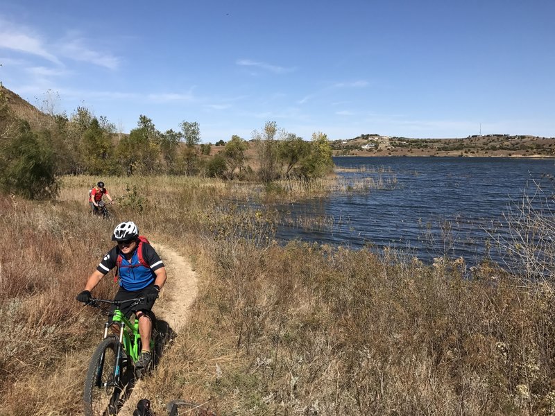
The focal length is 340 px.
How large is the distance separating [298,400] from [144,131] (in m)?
51.0

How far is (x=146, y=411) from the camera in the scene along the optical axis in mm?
3477

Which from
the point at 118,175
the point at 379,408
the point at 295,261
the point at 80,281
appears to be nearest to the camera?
the point at 379,408

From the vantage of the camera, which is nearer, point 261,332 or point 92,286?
point 92,286

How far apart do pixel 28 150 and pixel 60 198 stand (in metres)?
3.27

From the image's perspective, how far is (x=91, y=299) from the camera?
401 centimetres

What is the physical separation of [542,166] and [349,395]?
9619 centimetres

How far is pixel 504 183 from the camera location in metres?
46.2

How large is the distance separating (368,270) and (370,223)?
13323mm

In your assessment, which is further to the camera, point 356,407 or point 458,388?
point 458,388

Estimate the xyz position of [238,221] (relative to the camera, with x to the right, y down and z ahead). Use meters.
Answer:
(-1.39, 0.48, 12.19)

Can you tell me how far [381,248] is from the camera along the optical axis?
16.0 meters

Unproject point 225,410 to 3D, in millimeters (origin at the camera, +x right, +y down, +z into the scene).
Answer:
(-646, 2501, 4246)

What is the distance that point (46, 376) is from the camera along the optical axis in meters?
4.38

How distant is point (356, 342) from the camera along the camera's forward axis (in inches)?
235

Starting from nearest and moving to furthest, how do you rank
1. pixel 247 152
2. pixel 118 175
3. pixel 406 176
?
pixel 118 175, pixel 247 152, pixel 406 176

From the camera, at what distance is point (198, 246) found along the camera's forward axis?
38.4 feet

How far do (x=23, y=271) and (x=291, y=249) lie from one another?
7.75 meters

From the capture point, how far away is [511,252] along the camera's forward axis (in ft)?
20.5

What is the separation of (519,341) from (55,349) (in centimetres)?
675

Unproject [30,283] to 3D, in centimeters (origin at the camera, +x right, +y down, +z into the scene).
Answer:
(-428, 130, 596)

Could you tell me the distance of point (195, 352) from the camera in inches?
214

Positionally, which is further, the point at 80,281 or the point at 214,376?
the point at 80,281
